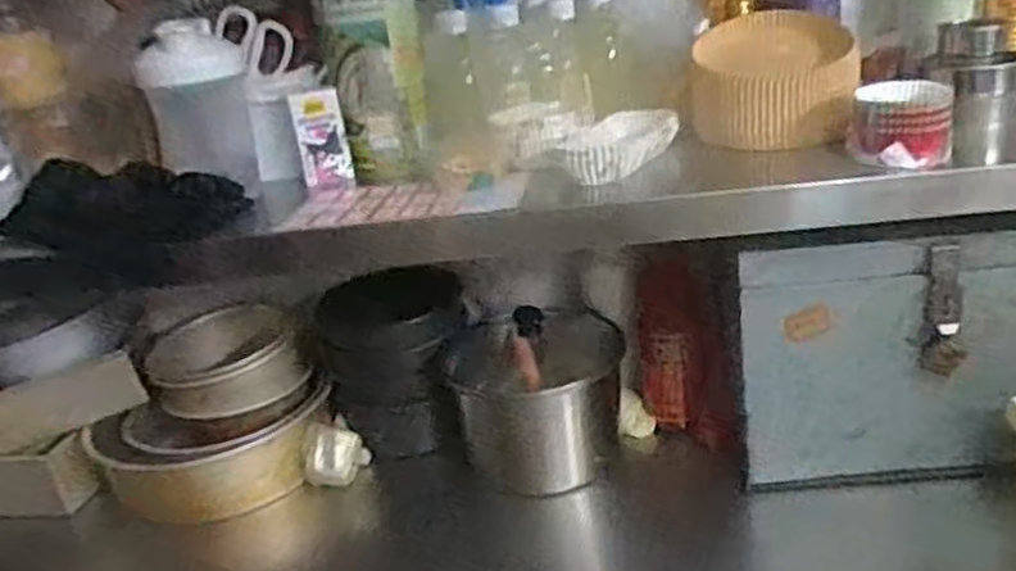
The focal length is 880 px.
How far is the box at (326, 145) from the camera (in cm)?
85.3
